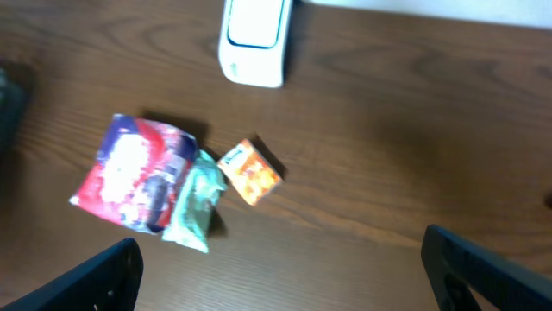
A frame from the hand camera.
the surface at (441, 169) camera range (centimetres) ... 36
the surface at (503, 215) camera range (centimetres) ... 34
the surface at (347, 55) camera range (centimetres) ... 42
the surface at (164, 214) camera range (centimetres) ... 35
